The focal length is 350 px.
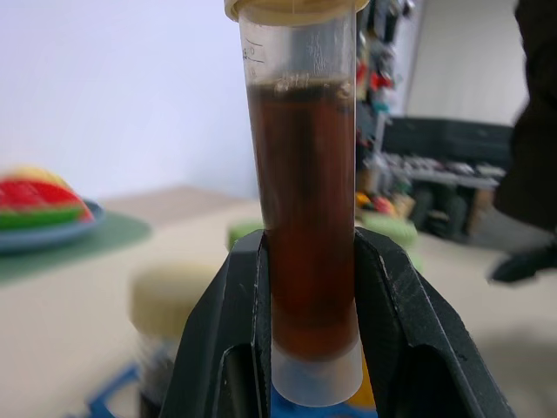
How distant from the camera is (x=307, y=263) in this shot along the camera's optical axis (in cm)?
8.2

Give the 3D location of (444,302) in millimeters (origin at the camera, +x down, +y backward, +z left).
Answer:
(18, -64, -31)

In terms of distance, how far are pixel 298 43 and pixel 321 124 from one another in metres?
0.02

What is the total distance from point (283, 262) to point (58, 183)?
1.645 feet

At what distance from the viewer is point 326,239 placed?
81 mm

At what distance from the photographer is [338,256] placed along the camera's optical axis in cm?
8.3

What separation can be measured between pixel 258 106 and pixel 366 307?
5.2 centimetres

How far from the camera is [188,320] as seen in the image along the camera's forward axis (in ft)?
0.21

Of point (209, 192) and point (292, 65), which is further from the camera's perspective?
point (209, 192)

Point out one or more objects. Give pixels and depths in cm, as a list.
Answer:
- tube [305,225]: 8.0 cm

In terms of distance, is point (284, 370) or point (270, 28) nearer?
point (270, 28)

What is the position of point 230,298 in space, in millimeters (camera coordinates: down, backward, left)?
(17, -65, 9)

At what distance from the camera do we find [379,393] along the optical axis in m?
0.07

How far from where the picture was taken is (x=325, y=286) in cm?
8.4

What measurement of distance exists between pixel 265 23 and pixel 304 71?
0.01m

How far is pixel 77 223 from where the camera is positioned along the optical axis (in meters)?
0.44

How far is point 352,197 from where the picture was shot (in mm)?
83

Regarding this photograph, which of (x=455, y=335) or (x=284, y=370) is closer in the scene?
(x=455, y=335)
